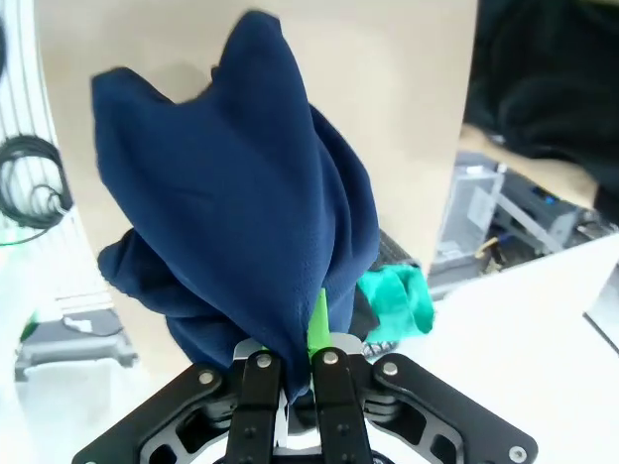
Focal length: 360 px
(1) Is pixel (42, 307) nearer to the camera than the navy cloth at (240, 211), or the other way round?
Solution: The navy cloth at (240, 211) is closer to the camera.
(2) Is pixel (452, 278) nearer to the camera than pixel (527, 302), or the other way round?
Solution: Pixel (527, 302) is closer to the camera.
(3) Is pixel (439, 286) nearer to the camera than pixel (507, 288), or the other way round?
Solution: Pixel (507, 288) is closer to the camera.
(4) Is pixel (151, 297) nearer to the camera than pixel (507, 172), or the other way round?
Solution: Pixel (151, 297) is closer to the camera.
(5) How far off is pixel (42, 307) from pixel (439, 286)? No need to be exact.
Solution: It comes to 90 in.
